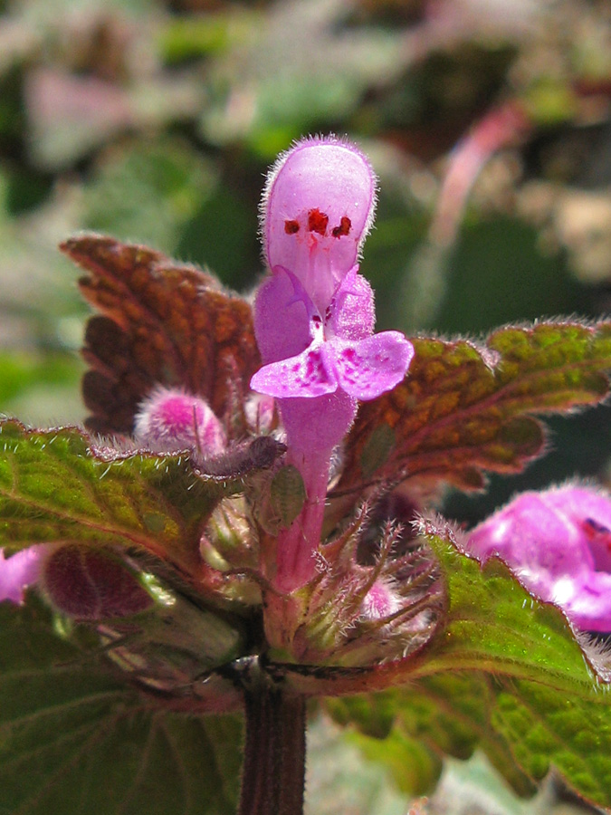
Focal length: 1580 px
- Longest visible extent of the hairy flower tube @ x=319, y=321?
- About 1.3 cm
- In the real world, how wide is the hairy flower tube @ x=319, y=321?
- About 0.5 cm
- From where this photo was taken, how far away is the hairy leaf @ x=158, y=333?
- About 5.8 cm
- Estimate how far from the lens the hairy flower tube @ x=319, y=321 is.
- About 4.7 cm
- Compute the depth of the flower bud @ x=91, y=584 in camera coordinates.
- About 5.0 cm
